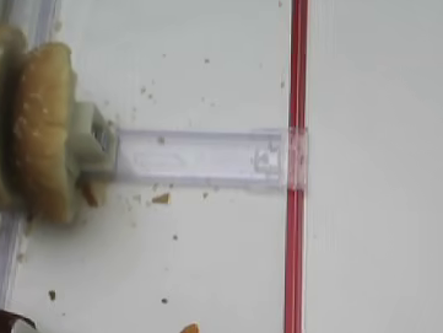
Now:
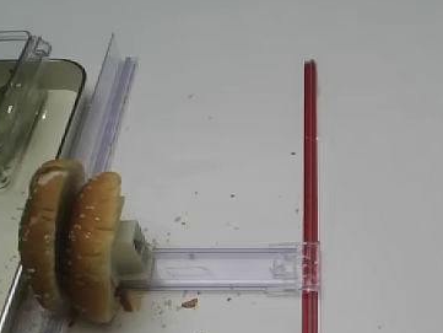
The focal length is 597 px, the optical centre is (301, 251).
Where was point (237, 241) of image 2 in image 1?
[214, 123]
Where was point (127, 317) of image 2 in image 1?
[91, 213]
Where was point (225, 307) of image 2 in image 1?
[201, 204]
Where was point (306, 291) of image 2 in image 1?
[291, 189]
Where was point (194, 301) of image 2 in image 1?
[166, 196]
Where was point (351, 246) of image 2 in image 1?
[344, 134]
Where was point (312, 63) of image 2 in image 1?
out of view
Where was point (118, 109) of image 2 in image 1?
out of view
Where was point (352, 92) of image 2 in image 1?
out of view
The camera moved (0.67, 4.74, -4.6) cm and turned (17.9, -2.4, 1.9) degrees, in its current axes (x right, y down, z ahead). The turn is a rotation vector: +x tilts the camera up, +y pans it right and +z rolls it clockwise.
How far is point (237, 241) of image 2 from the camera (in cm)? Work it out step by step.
Match in image 1: (214, 123)
Lens distortion: small
With the camera's turn undone = (214, 123) rotated by (-17.9, 2.4, -1.9) degrees = (240, 314)
Shift in y = 314 - 241 = 73 px
Pixels from centre = 314 - 251 = 63 px
Depth = (focal length * move down - pixels from centre * move ahead) / shift = (597 * 4.74 - 63 * (-4.6)) / 73 = (2829.78 - (-289.8)) / 73 = 3119.58 / 73 = 42.7 cm
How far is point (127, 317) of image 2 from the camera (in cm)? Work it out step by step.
Match in image 1: (91, 213)
Lens distortion: small
With the camera's turn undone = (91, 213) rotated by (-17.9, 2.4, -1.9) degrees = (115, 409)
Shift in y = 409 - 317 = 92 px
Pixels from centre = 409 - 251 = 158 px
Depth = (focal length * move down - pixels from centre * move ahead) / shift = (597 * 4.74 - 158 * (-4.6)) / 92 = (2829.78 - (-726.8)) / 92 = 3556.58 / 92 = 38.7 cm
